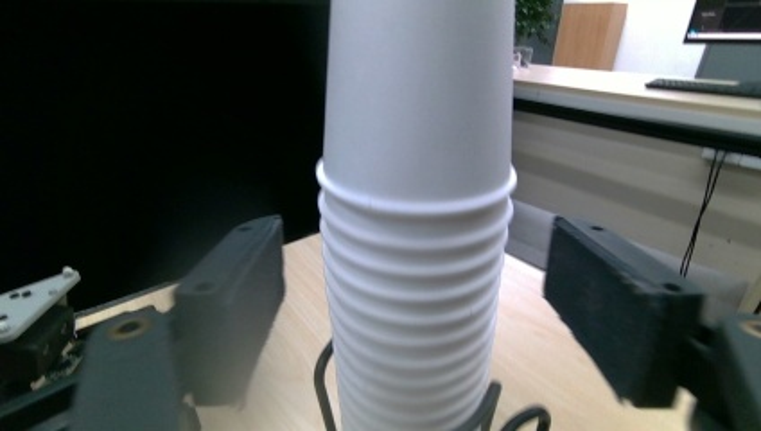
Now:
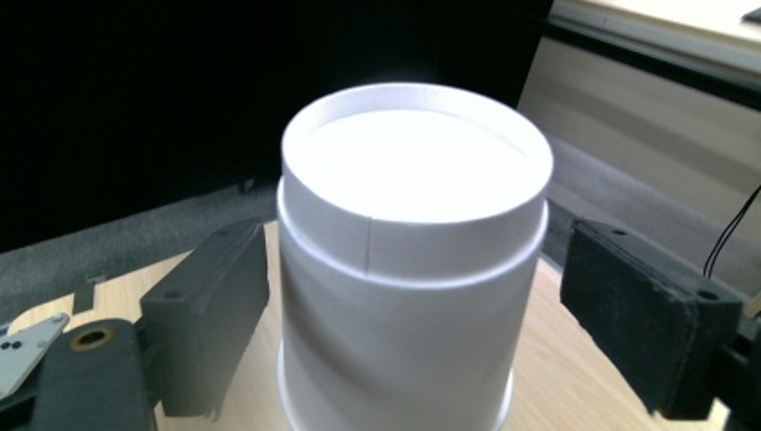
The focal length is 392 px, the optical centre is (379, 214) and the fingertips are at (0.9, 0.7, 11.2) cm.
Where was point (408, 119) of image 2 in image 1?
out of view
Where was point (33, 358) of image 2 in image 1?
[43, 302]
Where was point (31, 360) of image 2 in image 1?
[41, 304]
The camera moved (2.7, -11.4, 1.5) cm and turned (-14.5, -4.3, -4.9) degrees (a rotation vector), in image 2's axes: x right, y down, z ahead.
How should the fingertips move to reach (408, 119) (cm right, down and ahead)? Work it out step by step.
In image 1: out of view, so can't triangulate
Estimated depth ≈ 12.0 cm
Right of the camera = (x − centre x) × depth ÷ focal length = (408 − 379) × 12.0 ÷ 392 = 0.9 cm
Down from the camera = (y − centre y) × depth ÷ focal length = (119 − 214) × 12.0 ÷ 392 = -2.9 cm
From the fingertips = (right, down, depth) − fingertips = (0.9, -2.9, 12.0) − (0.9, 0.7, 11.2) = (0.0, -3.6, 0.8) cm
Would the fingertips close on that exact spot? no
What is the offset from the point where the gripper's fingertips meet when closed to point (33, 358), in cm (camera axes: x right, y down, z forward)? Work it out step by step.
In image 1: (43, 302)
Lens distortion: small
Without the rotation = (43, 302) rotated by (14.5, 4.3, 4.9) degrees = (94, 174)
Parallax in y = 174 − 358 = -184 px
Pixels from centre = 174 − 214 = -40 px
Depth = (focal length × move down − pixels from centre × move ahead) ÷ parallax = (392 × (-11.4) − (-40) × 1.5) ÷ (-184) = (-4468.8 − (-60)) ÷ (-184) = -4408.8 ÷ (-184) = 24.0 cm
Right of the camera ≈ -21.4 cm
Down from the camera ≈ 8.9 cm
From the fingertips = (right, down, depth) − fingertips = (-21.4, 8.9, 24.0) − (0.9, 0.7, 11.2) = (-22.3, 8.2, 12.8) cm
Would the fingertips close on that exact spot? no
